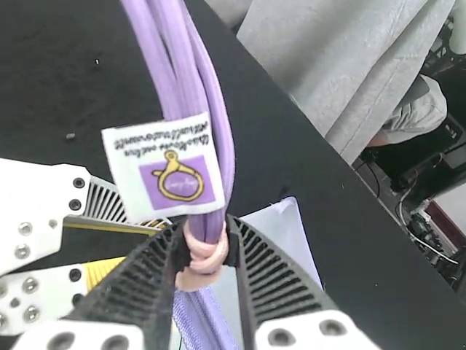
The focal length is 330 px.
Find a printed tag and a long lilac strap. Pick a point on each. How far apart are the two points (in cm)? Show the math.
Printed tag: pixel (162, 162), depth: about 9.5 cm
Long lilac strap: pixel (161, 22), depth: about 9.2 cm
Difference across the image: about 3.8 cm
Depth difference = 9.5 - 9.2 = 0.3 cm
Distance = sqrt(difference across the image^2 + depth difference^2) = sqrt(3.8^2 + 0.3^2) = 3.8 cm
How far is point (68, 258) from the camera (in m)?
0.277
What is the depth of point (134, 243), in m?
0.306
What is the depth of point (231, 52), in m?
0.487
